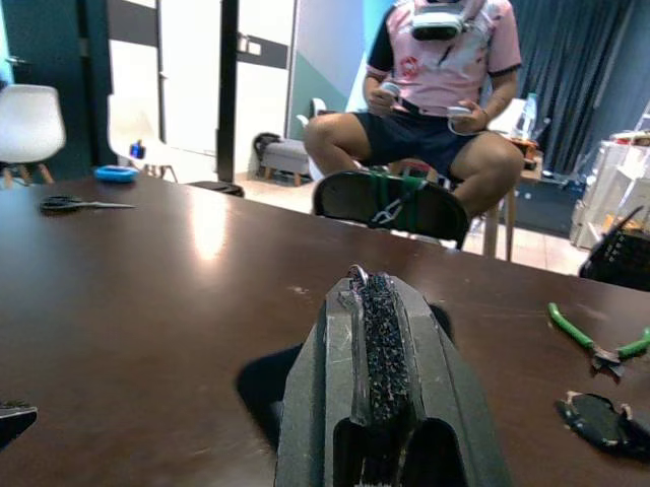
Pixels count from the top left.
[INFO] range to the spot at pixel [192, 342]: 361 millimeters
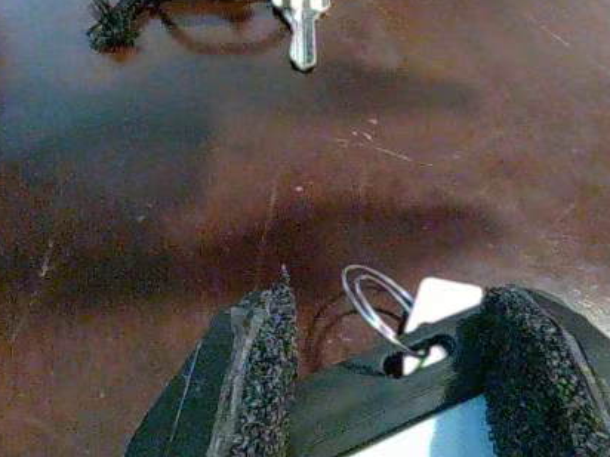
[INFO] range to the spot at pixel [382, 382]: 104 millimeters
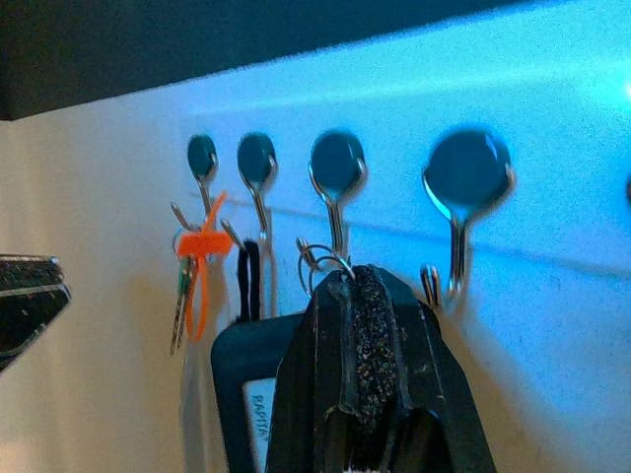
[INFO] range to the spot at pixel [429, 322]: 82 millimeters
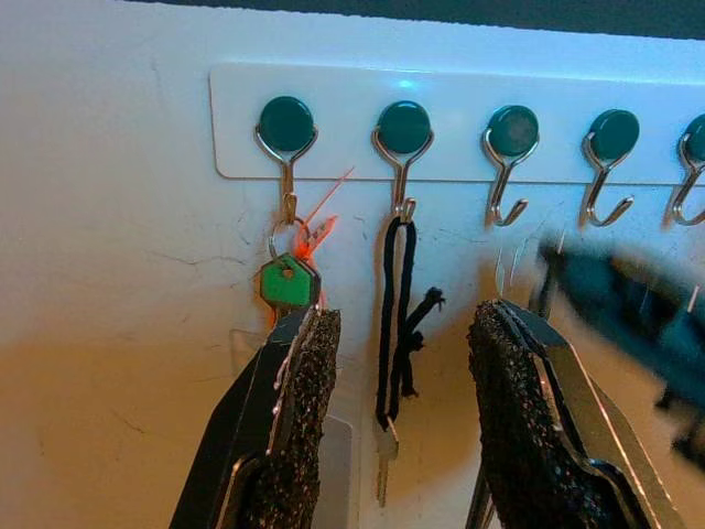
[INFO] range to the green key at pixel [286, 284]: 126 millimeters
